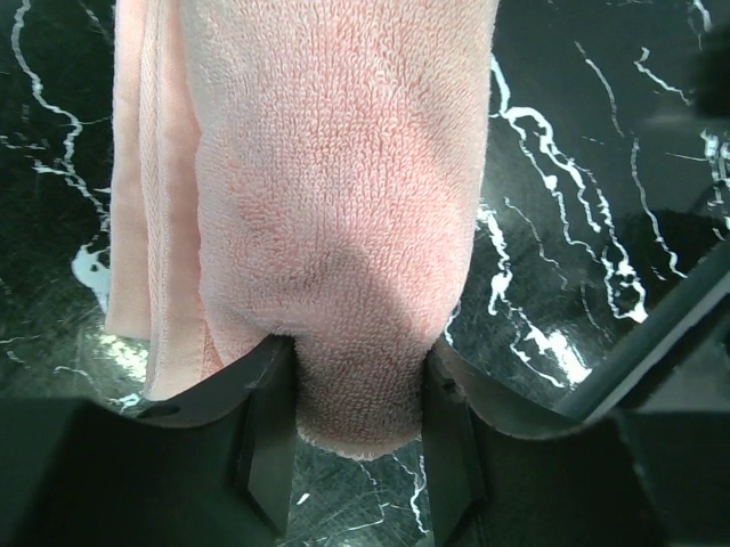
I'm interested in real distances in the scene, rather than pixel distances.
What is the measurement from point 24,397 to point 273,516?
12.4cm

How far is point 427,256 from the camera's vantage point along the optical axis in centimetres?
11.0

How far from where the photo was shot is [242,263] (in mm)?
112

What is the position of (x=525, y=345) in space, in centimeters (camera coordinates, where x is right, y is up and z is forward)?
(8.1, -3.5, 22.7)

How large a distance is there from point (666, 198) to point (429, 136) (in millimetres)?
208

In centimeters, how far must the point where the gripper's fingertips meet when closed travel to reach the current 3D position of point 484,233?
9.3

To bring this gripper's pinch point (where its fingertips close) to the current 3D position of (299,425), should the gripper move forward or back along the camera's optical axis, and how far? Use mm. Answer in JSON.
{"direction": "back", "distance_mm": 25}

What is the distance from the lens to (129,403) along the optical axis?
0.171 m

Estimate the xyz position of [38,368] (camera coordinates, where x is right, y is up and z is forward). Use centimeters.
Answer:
(-11.9, -3.3, 16.0)

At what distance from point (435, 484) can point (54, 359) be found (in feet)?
0.470

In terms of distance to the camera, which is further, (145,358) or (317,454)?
(317,454)

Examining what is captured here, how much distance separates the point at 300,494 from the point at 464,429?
149 millimetres

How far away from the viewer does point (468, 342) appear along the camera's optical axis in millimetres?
216

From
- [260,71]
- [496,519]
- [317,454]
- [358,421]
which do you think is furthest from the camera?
[317,454]

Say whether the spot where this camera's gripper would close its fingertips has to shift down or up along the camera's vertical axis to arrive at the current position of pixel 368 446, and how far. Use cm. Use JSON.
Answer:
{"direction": "down", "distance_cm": 2.8}

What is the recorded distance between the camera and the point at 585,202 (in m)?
0.227

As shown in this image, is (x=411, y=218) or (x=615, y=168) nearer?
(x=411, y=218)

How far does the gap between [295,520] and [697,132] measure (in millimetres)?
293

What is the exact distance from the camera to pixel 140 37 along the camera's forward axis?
0.136 m

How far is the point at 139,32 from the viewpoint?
0.445 ft

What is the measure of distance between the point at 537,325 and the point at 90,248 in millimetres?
203

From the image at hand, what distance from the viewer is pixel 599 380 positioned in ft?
0.814

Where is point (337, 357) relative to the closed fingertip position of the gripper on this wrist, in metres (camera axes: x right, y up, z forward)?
(-0.006, -0.001, -0.035)

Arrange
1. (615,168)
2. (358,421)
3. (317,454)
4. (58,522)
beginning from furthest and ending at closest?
1. (615,168)
2. (317,454)
3. (358,421)
4. (58,522)

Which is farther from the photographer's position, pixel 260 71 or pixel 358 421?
pixel 358 421

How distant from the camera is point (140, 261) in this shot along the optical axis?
0.505 feet

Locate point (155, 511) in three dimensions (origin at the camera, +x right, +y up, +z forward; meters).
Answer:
(-0.024, -0.026, 0.049)
